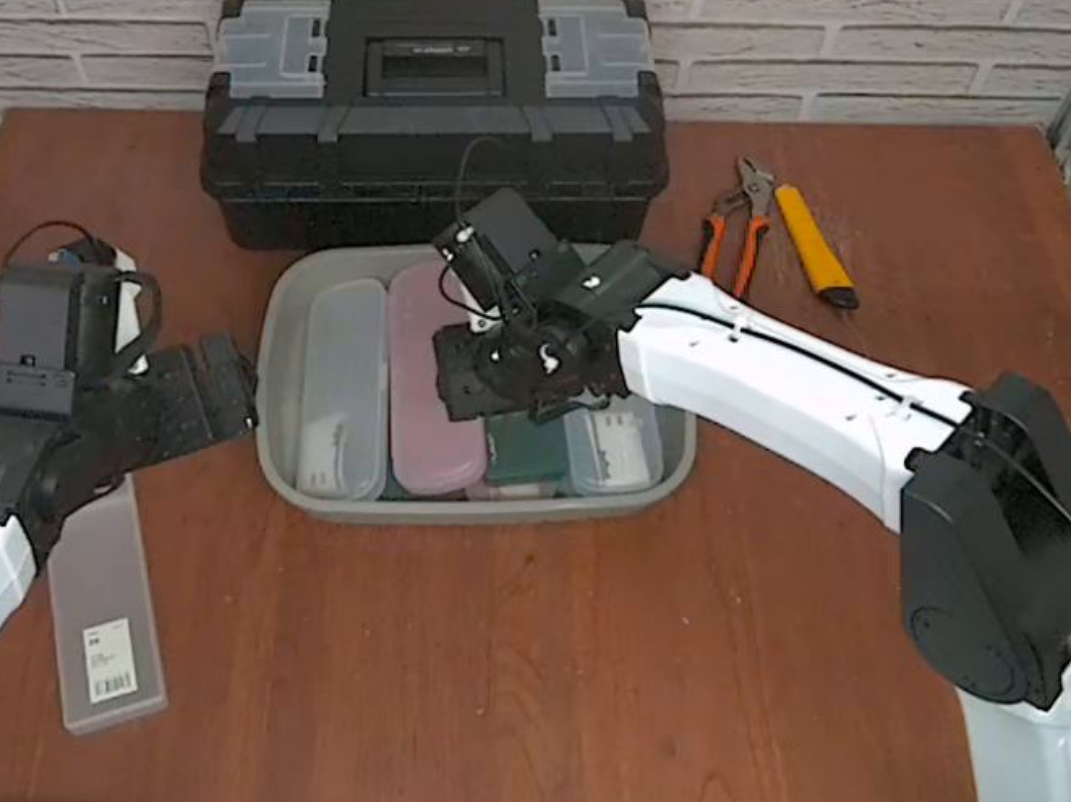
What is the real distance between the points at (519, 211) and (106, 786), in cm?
50.4
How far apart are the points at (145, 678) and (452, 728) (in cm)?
22.7
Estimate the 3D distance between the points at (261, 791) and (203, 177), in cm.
50.3
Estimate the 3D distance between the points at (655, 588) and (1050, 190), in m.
0.609
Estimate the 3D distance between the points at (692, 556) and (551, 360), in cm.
35.9
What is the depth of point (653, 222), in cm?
113.3
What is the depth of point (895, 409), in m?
0.550
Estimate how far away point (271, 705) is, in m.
0.862
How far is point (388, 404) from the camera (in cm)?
97.2
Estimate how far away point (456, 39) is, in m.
1.057
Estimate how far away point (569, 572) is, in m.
0.927
